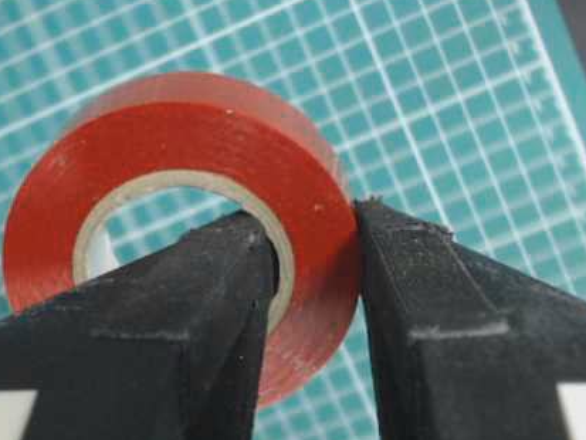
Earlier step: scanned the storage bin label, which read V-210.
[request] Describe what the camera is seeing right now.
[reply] Two dark gripper fingers are straddling one side of a red roll of tape on a teal mat with white grid lines.
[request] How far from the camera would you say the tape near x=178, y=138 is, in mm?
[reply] 137 mm
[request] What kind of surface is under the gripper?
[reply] A teal mat with a white grid
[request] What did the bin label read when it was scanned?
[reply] V-210
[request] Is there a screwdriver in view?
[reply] No, there isn't.
